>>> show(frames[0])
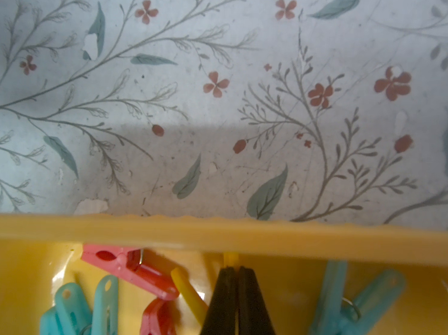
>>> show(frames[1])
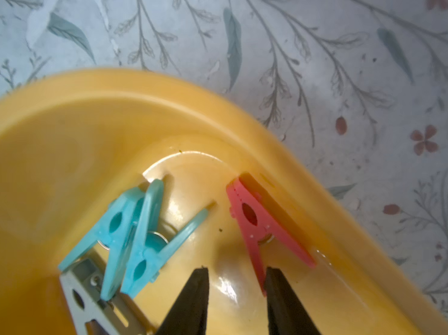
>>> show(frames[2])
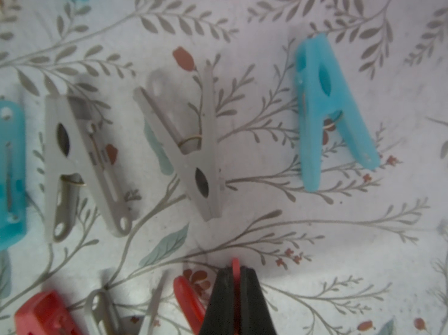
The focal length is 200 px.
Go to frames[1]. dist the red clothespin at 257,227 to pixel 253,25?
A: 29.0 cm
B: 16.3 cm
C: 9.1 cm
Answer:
C
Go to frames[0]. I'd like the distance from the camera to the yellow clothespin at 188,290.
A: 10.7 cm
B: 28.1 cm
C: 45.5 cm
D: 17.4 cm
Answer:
A
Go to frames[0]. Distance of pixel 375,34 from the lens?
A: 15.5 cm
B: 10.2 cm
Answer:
B
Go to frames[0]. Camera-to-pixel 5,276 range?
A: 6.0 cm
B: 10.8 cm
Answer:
B
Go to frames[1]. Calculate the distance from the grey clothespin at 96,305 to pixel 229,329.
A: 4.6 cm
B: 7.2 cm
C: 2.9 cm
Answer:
B
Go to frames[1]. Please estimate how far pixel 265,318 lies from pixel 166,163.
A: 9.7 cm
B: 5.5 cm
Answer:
A
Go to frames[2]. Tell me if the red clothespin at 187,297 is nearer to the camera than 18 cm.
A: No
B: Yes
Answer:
B
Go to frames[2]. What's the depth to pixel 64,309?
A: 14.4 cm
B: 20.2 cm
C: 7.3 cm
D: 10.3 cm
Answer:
D
